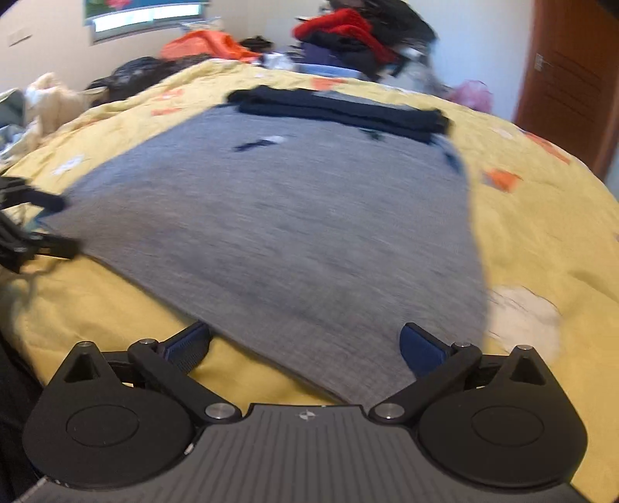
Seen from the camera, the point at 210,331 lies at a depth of 13cm.
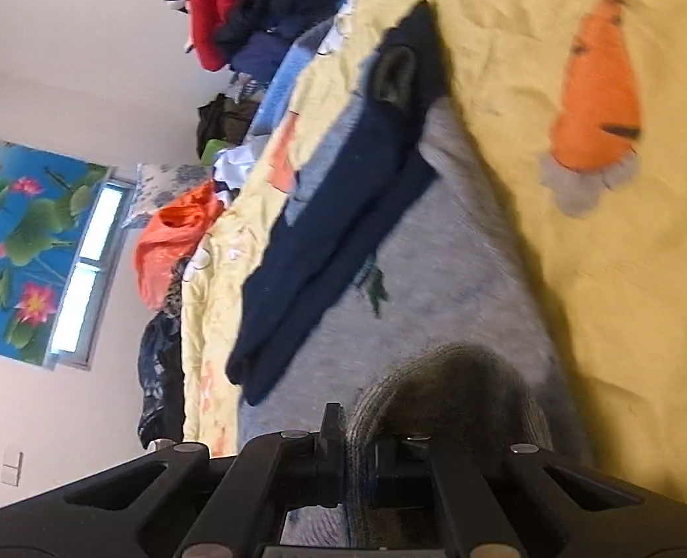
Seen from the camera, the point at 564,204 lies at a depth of 17cm.
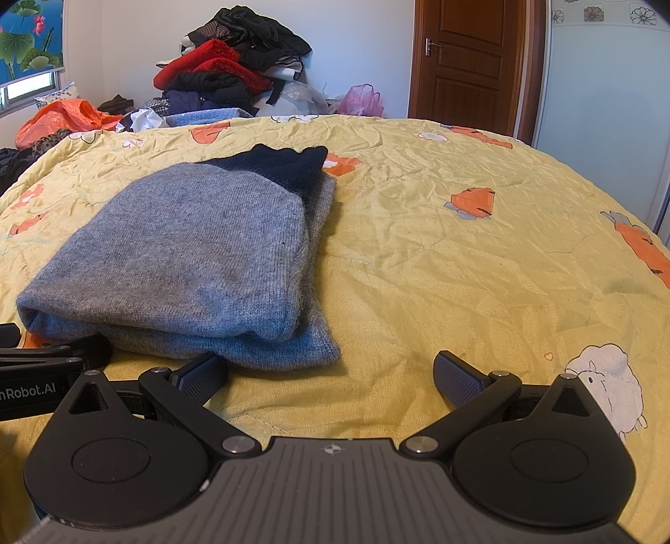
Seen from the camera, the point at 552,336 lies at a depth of 16cm.
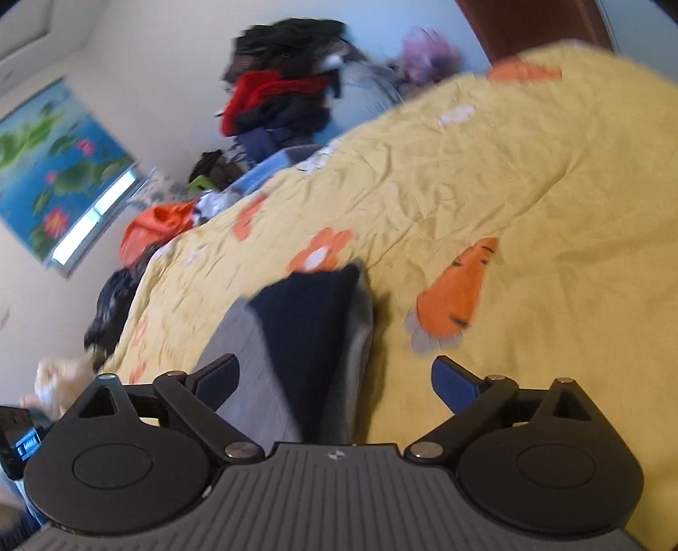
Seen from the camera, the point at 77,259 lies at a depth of 177cm.
